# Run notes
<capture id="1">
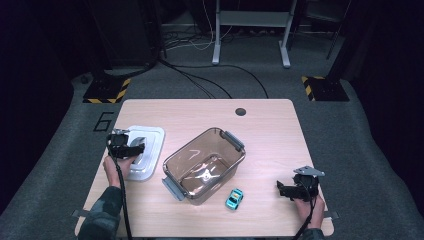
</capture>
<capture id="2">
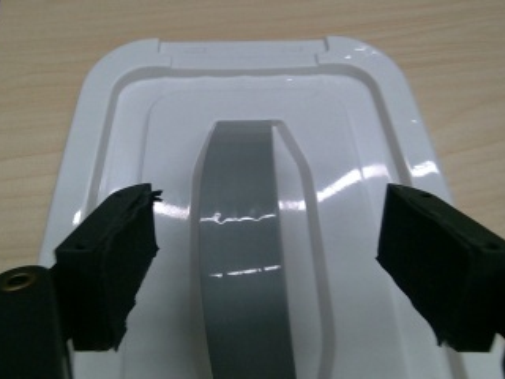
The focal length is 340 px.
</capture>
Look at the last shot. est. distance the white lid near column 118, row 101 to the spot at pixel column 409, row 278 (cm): 15.8
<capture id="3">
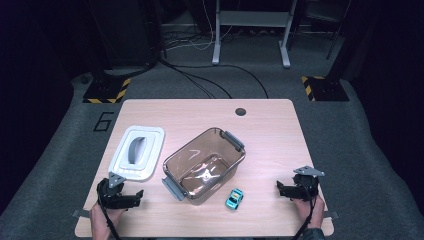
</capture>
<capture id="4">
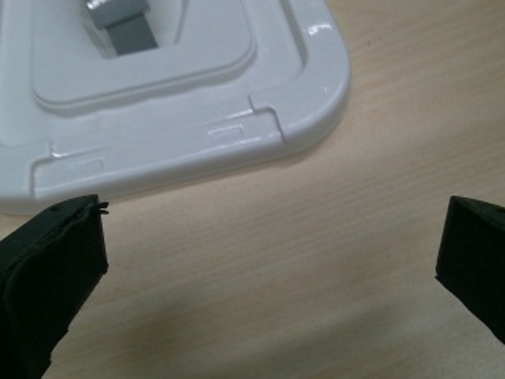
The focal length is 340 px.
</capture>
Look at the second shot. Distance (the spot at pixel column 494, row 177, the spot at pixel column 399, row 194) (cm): 11.4
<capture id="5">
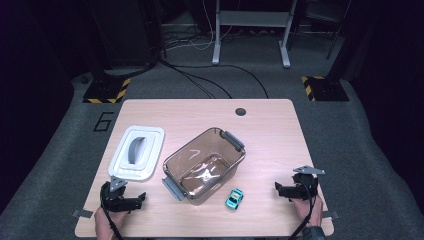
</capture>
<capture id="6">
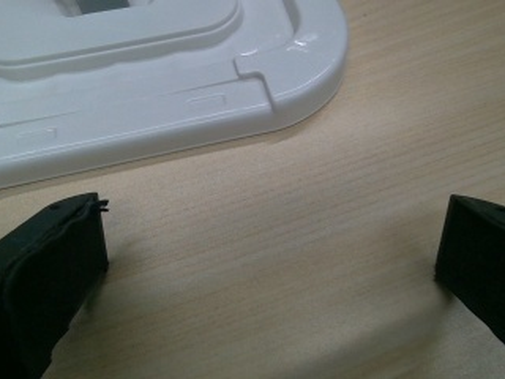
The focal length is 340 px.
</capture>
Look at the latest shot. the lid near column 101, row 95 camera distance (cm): 11.5
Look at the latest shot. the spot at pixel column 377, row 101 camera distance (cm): 12.6
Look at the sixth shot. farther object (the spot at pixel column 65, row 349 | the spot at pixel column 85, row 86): spot at pixel column 85, row 86
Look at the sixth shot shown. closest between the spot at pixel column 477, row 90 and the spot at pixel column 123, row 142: spot at pixel column 123, row 142
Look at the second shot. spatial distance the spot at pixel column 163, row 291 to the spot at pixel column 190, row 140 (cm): 7.3
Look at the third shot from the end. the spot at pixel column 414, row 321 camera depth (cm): 11.2
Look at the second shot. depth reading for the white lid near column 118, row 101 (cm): 17.8
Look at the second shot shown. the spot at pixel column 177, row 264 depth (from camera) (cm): 14.2
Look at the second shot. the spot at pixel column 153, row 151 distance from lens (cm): 16.7
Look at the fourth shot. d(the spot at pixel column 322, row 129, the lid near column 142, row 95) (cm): 7.6
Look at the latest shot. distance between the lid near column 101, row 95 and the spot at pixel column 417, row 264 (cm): 11.4
